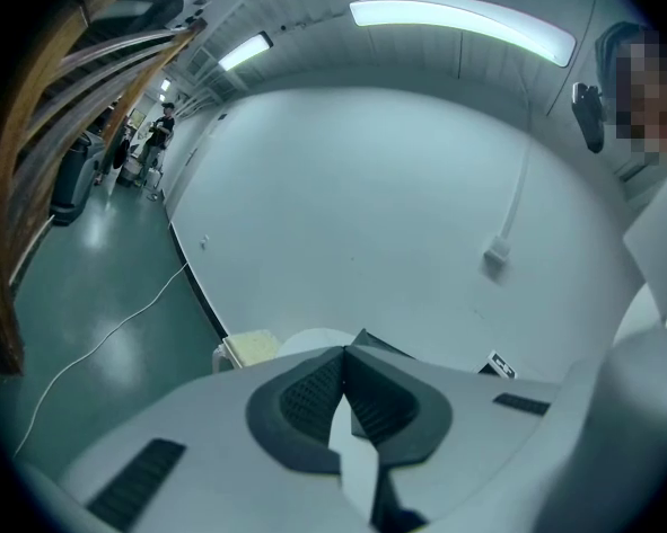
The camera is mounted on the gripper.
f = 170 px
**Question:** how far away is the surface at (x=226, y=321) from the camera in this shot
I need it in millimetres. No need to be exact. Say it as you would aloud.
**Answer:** one thousand forty-two millimetres

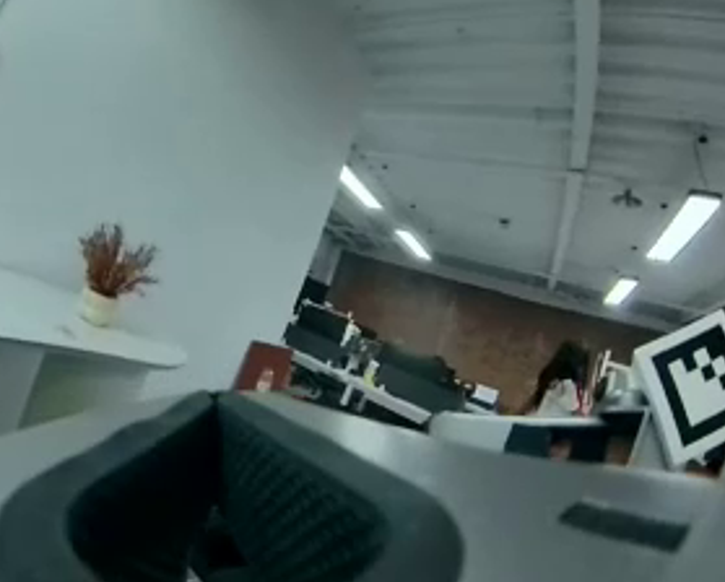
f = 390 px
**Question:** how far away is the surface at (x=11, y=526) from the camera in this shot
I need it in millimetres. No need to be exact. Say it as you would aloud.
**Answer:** forty-two millimetres

